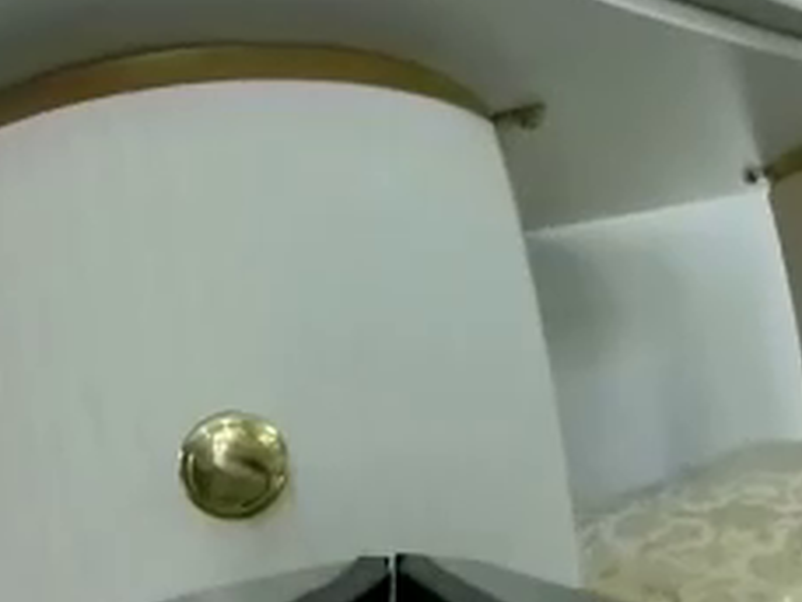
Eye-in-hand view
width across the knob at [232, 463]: 2.9 centimeters.
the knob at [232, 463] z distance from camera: 13.1 centimeters.
